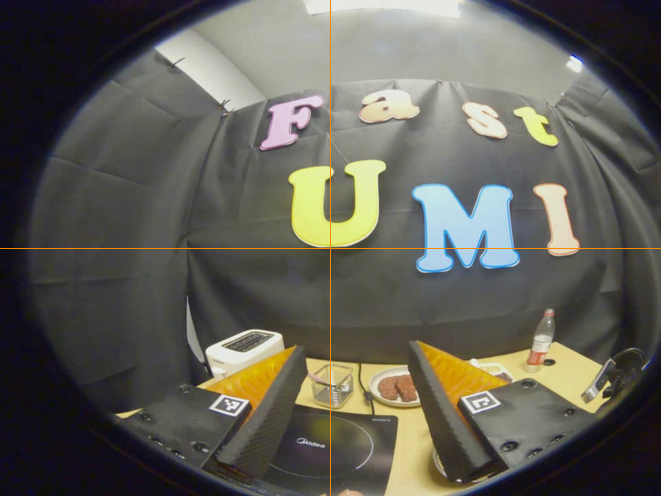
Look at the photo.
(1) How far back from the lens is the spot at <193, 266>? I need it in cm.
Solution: 86.6
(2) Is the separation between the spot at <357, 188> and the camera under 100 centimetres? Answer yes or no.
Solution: Yes.
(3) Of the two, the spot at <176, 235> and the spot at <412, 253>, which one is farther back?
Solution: spot at <176, 235>
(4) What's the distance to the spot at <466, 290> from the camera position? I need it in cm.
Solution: 59.6
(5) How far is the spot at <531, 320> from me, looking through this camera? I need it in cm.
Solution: 49.4
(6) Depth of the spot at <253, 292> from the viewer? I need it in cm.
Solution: 79.3
